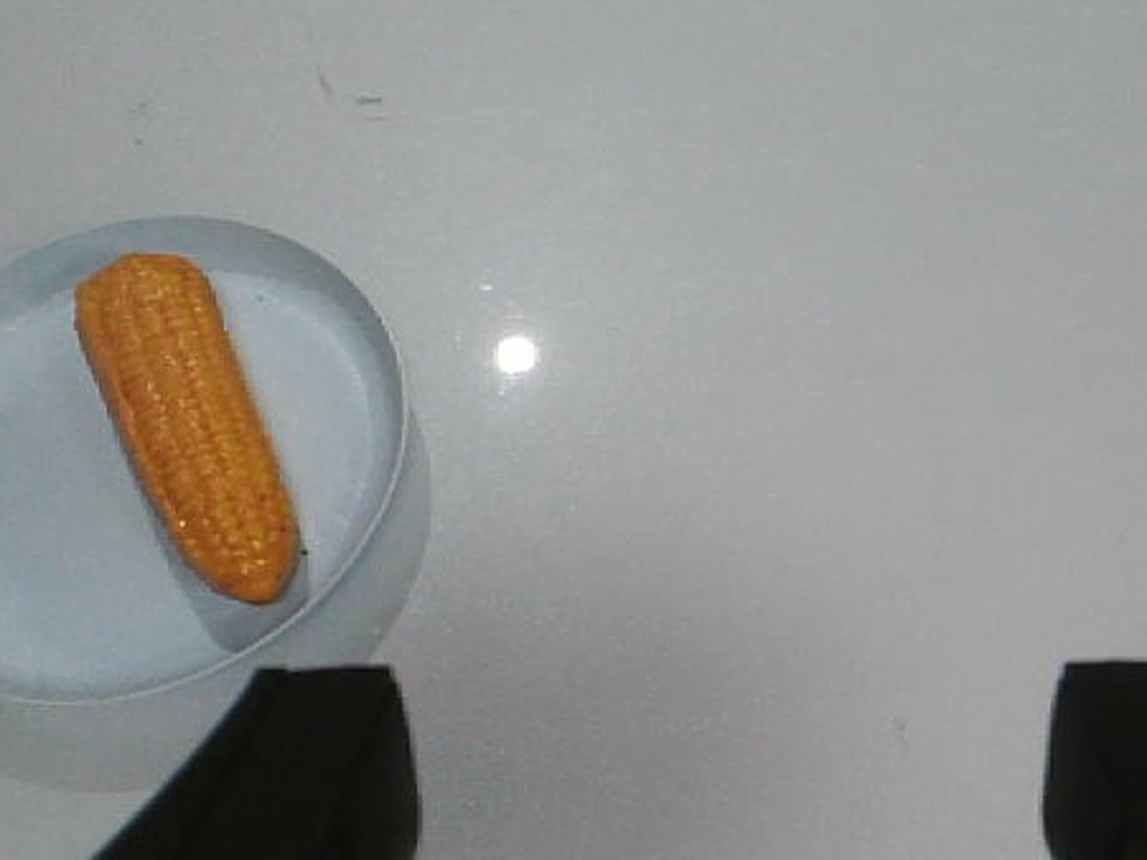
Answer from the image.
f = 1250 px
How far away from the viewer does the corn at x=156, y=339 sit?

16.4 in.

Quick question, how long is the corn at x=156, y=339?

5.1 in.

